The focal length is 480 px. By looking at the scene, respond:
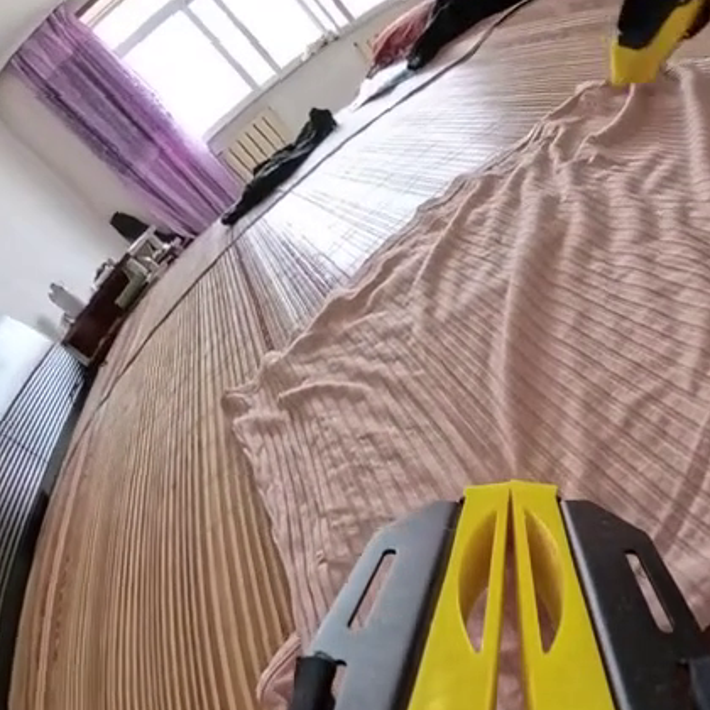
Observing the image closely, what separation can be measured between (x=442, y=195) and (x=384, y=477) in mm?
377

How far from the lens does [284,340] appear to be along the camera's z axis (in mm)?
598

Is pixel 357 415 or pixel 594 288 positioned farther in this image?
pixel 357 415

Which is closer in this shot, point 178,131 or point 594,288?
point 594,288

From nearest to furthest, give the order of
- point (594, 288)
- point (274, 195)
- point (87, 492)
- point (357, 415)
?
point (594, 288) < point (357, 415) < point (87, 492) < point (274, 195)

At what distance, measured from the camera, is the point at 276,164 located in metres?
1.59

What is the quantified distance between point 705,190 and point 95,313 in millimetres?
3001

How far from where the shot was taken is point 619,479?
18.3 cm

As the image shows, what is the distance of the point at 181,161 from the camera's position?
4.60 m

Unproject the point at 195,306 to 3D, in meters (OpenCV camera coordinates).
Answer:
(-0.366, -0.120, 1.119)

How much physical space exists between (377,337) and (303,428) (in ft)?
0.32

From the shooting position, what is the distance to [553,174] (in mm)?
419

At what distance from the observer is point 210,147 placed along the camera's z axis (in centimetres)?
472.6

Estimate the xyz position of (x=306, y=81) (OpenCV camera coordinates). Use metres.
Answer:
(-0.618, -2.707, 4.605)

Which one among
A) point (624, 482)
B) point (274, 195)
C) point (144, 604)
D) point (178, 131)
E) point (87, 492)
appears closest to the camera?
point (624, 482)

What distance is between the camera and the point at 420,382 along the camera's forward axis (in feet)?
1.10

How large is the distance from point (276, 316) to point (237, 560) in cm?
37.1

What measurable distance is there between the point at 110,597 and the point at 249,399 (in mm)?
304

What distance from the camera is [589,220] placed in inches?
13.09

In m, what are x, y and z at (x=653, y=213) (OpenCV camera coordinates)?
(0.197, -0.112, 0.292)

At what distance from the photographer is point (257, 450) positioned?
0.46 metres

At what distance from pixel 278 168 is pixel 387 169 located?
2.748ft

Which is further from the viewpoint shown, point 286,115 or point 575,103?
point 286,115
